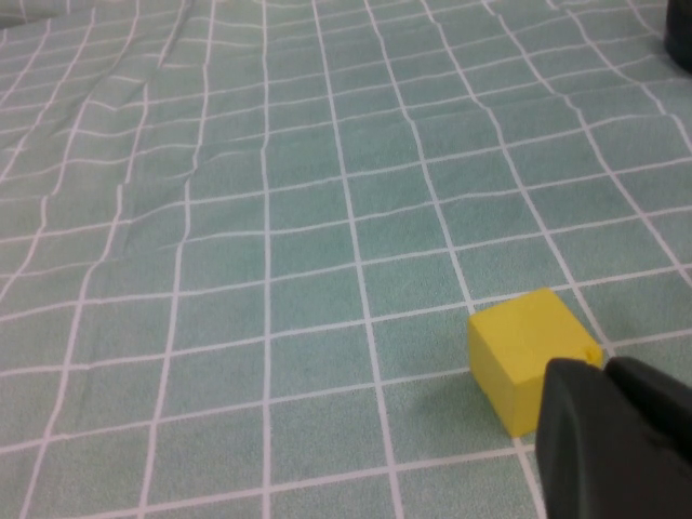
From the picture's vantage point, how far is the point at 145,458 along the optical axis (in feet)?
0.870

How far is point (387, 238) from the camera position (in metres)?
0.344

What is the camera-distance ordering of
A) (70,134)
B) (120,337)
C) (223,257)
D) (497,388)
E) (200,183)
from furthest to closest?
(70,134), (200,183), (223,257), (120,337), (497,388)

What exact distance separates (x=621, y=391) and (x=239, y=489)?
18.4 cm

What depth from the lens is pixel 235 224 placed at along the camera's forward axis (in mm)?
374

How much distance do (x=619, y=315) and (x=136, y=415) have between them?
0.211 meters

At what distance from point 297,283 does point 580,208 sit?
0.150m

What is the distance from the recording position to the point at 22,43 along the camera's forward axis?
25.88 inches

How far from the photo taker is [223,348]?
0.304 metres

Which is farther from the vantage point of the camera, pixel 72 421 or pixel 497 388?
pixel 72 421

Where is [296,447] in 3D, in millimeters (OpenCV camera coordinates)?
(-18, 71, 258)

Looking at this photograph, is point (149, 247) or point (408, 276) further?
point (149, 247)

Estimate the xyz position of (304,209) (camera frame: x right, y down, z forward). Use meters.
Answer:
(-0.022, -0.034, 0.375)

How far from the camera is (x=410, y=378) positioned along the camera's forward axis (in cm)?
27.4

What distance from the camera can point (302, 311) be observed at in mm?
313

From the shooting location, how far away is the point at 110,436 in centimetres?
27.7

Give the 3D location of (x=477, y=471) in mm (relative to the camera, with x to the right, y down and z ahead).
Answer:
(49, 74, 239)

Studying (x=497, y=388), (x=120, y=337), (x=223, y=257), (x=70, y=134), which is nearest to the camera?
(x=497, y=388)

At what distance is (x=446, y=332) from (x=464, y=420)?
4.7 centimetres

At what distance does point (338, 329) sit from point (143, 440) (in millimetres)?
96

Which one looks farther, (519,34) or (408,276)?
(519,34)

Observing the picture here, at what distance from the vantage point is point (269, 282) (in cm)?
33.3

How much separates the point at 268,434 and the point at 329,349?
0.048 meters
